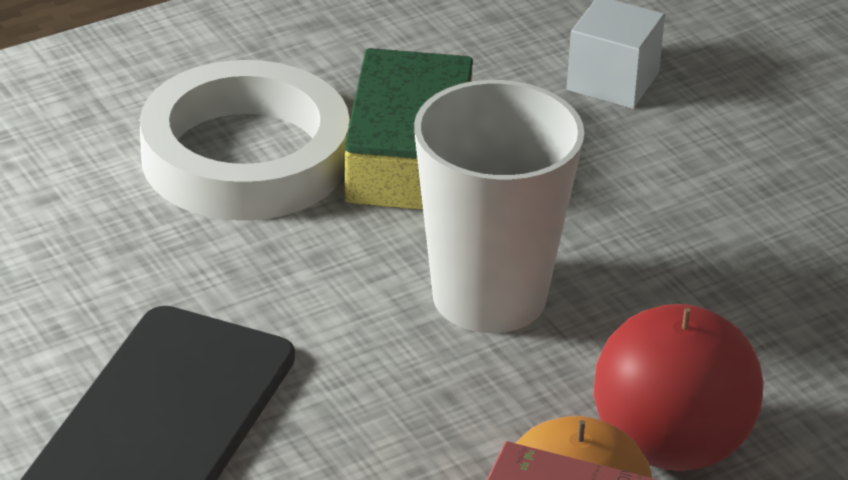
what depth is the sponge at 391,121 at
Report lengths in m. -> Approx. 1.29 metres.
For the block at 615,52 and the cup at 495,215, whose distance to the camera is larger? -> The block.
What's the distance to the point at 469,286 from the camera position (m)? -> Approx. 1.20 metres.
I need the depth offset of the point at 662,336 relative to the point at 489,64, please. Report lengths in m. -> Approx. -0.28 metres.
